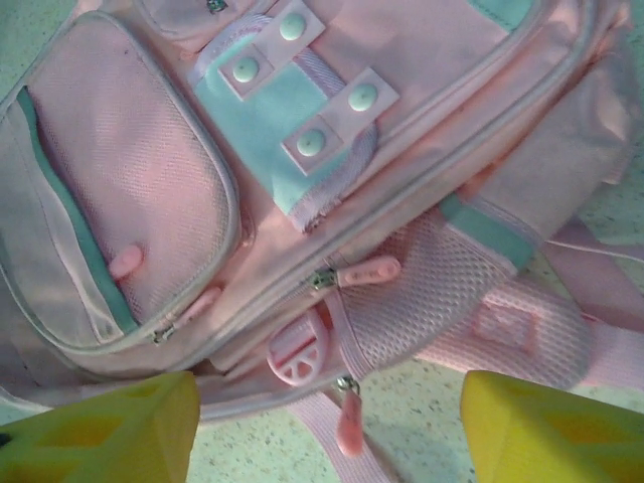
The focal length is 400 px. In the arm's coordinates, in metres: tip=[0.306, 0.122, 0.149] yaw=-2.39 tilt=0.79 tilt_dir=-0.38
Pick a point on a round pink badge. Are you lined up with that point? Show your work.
Round pink badge: at (299, 354)
Spot straight below the gripper: (421, 363)
Gap right in the image ~ -0.051 m
Gap up in the image ~ 0.005 m
Image right, in the arm's axes = (cos(yaw), sin(yaw)) = (cos(-2.39), sin(-2.39)) = (-0.731, -0.683)
Image up, in the arm's axes = (-sin(yaw), cos(yaw)) = (0.683, -0.731)
Move = gap right * image right + gap up * image up = -0.051 * (-0.731, -0.683) + 0.005 * (0.683, -0.731) = (0.041, 0.031) m
Goal = tip + move = (0.306, 0.122) + (0.041, 0.031) = (0.347, 0.153) m
Length of the move = sqrt(0.041**2 + 0.031**2) = 0.051 m
Lined up (within 0.02 m)? 0.051 >= 0.02, so no
